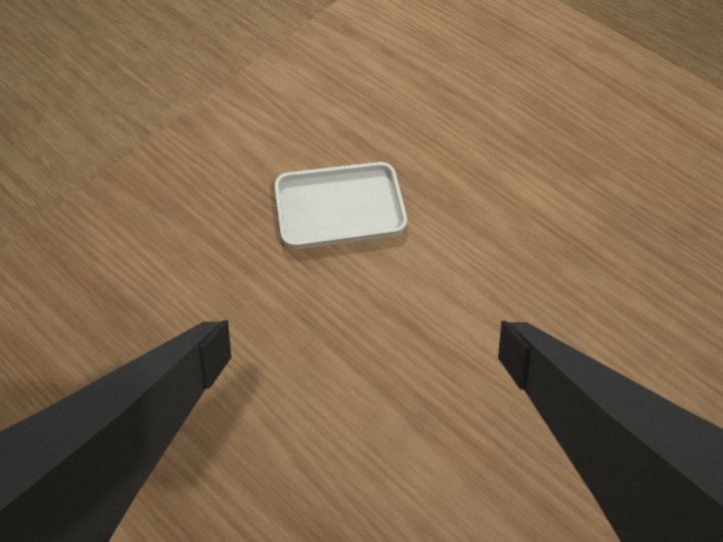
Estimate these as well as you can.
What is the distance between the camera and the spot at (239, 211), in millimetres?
Somewhere near 445 millimetres.
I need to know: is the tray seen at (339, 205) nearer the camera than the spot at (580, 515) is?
no
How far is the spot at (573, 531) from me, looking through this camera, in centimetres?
34.8 centimetres from the camera.
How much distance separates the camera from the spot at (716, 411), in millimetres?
Around 396 millimetres.
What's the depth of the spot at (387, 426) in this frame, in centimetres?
Roughly 37.1 centimetres from the viewpoint.
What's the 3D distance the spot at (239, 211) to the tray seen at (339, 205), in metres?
They're about 0.112 metres apart.
